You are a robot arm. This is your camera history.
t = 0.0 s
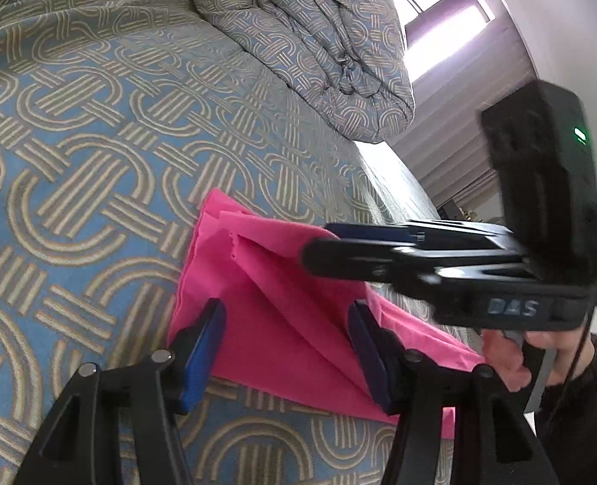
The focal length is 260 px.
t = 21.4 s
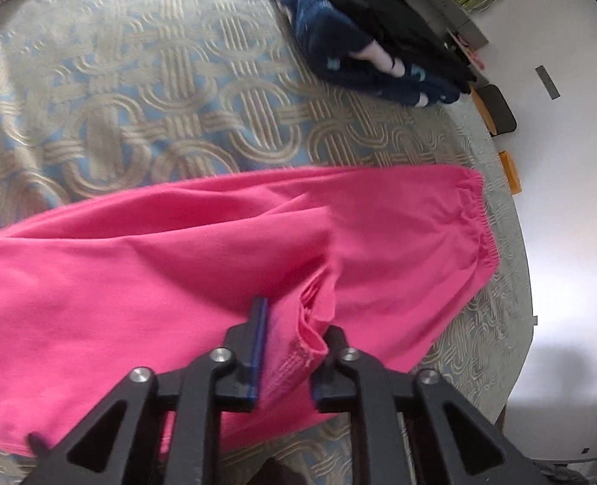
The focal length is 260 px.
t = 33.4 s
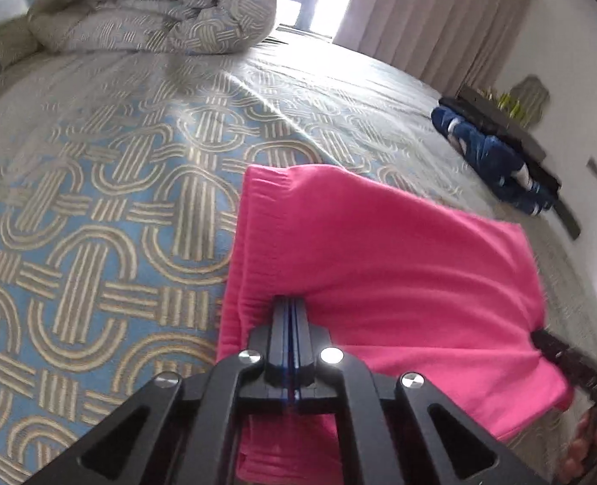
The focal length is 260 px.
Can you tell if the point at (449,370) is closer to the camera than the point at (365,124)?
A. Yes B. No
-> A
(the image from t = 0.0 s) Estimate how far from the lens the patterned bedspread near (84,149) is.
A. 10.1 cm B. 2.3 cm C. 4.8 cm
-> A
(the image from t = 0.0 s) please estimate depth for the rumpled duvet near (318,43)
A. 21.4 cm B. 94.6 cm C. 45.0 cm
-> C
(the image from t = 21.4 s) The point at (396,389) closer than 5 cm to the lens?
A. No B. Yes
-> A
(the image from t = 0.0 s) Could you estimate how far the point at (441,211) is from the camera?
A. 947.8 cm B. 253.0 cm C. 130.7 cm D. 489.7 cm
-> B
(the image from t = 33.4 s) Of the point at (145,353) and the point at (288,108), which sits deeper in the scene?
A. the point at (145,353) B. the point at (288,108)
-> B
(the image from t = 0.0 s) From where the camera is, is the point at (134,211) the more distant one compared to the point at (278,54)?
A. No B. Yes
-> A
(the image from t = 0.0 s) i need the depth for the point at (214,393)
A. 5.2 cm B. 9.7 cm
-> B
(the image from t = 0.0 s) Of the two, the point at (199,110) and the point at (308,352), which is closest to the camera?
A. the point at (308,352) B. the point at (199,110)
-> A
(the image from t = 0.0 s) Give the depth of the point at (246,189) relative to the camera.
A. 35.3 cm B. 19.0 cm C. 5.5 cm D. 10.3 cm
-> B
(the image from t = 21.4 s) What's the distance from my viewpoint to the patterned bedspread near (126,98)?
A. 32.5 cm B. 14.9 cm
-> B
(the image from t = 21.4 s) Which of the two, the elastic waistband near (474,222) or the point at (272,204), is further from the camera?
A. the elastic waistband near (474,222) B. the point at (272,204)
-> A
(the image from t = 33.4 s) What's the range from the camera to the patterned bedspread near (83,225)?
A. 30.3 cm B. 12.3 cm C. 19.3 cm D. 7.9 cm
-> B
